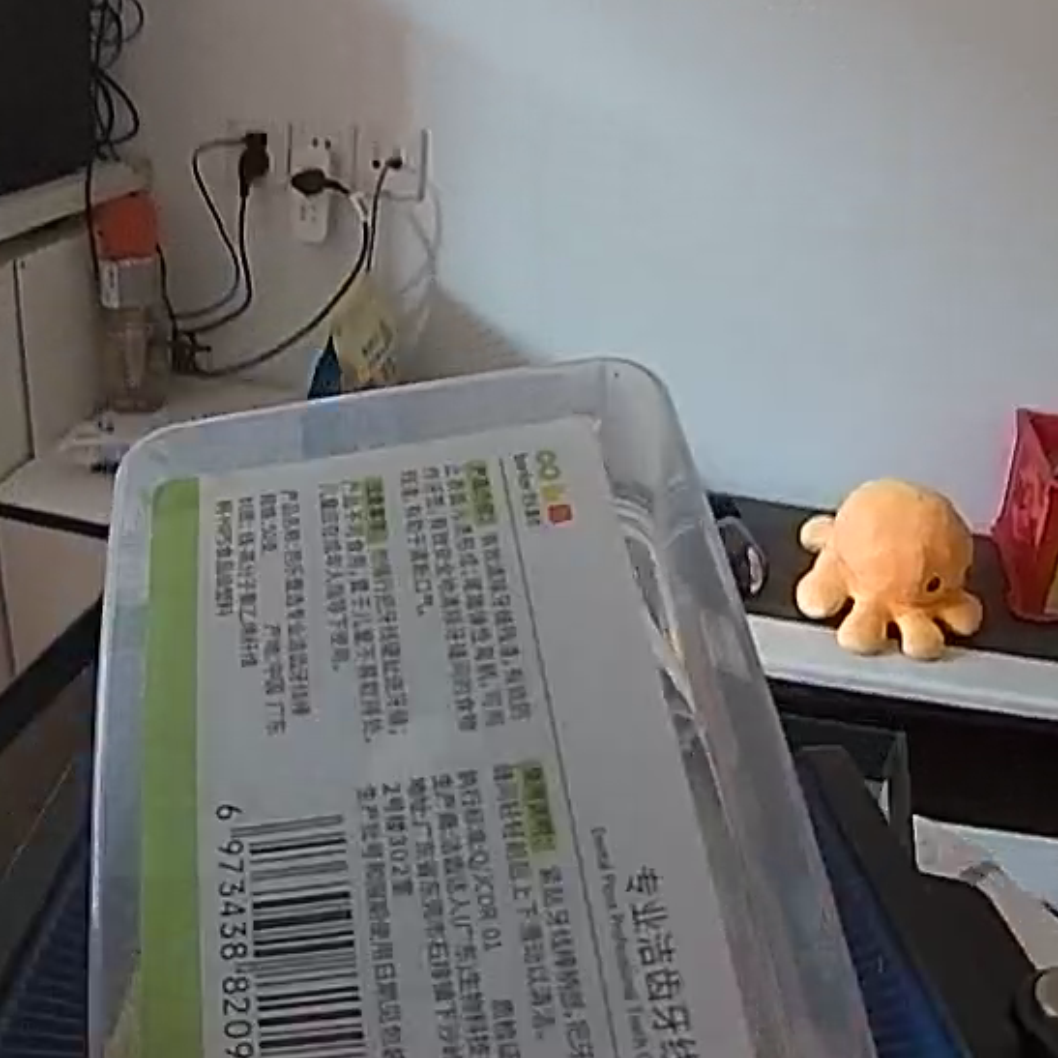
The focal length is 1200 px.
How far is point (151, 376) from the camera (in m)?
1.442
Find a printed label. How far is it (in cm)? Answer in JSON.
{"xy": [440, 954], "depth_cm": 8.2}
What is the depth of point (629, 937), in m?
0.082
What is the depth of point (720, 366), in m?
1.354
